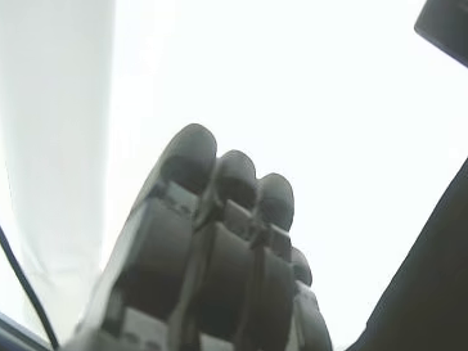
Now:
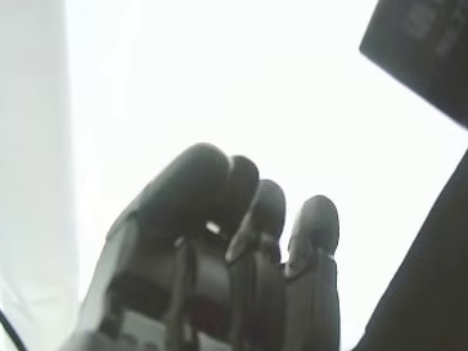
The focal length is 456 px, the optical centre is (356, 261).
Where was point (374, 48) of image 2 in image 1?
[430, 23]
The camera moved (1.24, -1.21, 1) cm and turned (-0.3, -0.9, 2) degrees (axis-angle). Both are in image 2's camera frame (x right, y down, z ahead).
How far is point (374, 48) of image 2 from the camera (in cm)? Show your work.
Same point in image 1: (430, 23)
Lens distortion: too large to triangulate
Estimated depth ~ 8.2 cm
